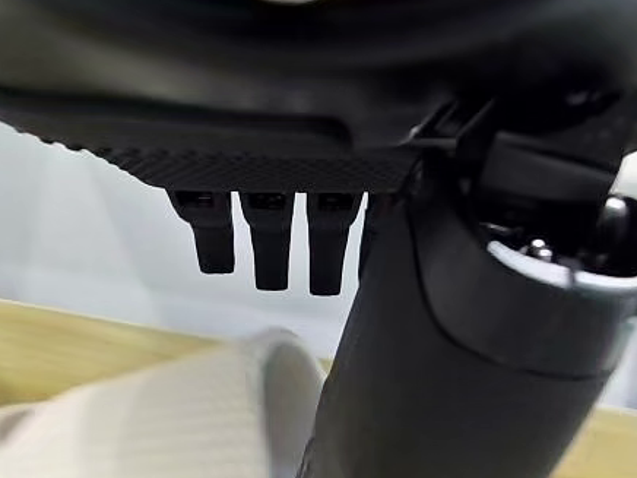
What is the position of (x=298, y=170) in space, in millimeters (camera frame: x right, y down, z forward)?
(-3, -12, 76)

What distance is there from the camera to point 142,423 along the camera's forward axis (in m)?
0.16

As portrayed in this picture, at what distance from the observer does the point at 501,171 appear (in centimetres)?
5.6

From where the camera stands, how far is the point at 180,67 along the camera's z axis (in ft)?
0.17

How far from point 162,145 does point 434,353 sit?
0.05 metres

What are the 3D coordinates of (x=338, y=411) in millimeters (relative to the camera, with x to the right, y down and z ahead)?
(4, 31, 78)

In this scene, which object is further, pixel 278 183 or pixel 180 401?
pixel 180 401

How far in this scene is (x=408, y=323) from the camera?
0.06 metres

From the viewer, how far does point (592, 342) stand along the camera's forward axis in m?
0.05

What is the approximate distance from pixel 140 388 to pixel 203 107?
5.73 inches

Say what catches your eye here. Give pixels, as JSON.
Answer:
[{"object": "slipper", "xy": [119, 474]}]

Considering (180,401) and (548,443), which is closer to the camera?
(548,443)

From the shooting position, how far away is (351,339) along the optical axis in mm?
74

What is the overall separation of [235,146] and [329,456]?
0.06 metres

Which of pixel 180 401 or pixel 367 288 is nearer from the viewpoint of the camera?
pixel 367 288

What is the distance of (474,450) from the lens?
0.208 ft

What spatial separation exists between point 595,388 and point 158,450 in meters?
0.14

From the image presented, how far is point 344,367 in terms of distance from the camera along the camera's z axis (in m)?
0.08
